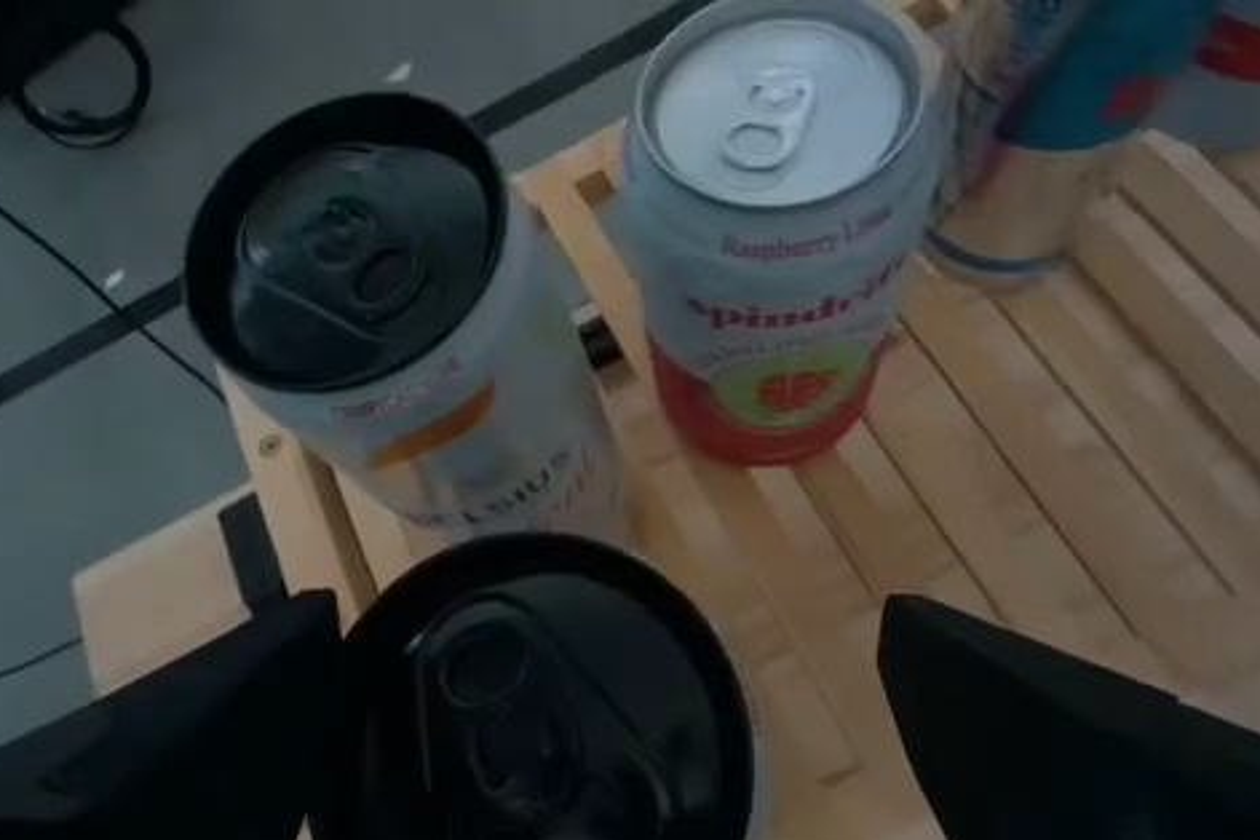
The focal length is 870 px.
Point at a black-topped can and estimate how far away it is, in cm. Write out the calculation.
Location: (539, 763)
Endpoints: (335, 749), (753, 749)
Size in pixels = 753 - 335 = 418 px
True size ≈ 4.9 cm
Distance from the camera = focal length * true size / size in pixels = 870 * 4.9 / 418 = 10.2 cm
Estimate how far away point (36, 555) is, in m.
1.46
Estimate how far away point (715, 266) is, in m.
0.17
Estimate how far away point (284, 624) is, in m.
0.09
